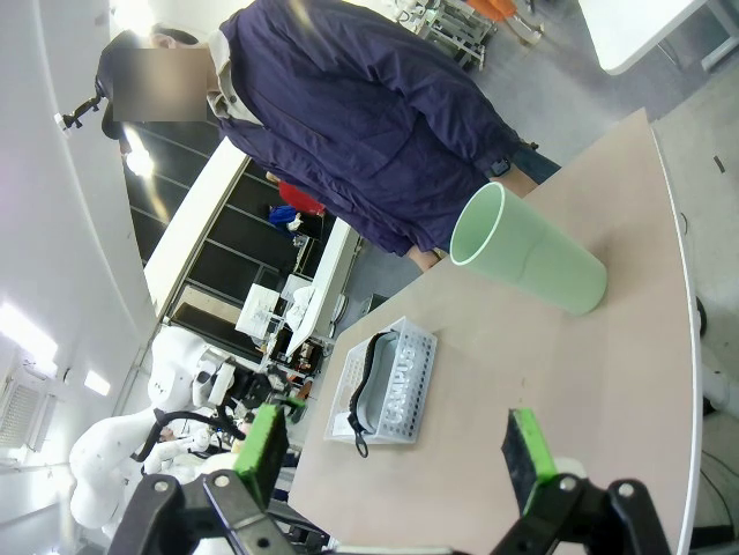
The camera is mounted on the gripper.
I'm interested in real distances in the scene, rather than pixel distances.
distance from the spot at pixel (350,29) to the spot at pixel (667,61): 1.69 m
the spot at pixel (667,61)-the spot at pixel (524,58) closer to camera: the spot at pixel (667,61)
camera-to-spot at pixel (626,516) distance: 0.07 m
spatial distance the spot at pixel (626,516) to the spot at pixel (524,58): 3.69 m
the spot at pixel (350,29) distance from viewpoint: 0.60 m
